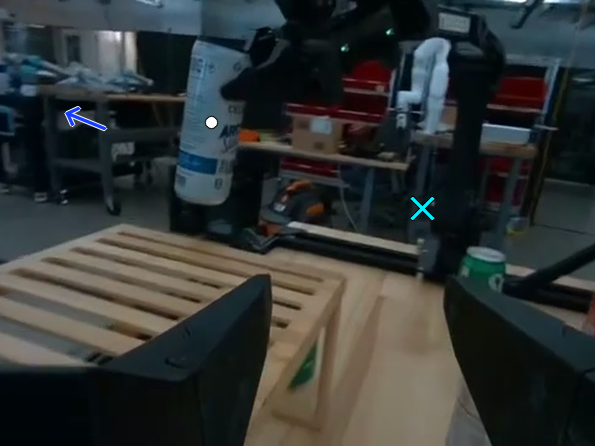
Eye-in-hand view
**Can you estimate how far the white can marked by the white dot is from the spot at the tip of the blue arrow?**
4271 mm

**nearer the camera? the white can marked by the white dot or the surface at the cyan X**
the white can marked by the white dot

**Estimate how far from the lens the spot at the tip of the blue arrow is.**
3993 mm

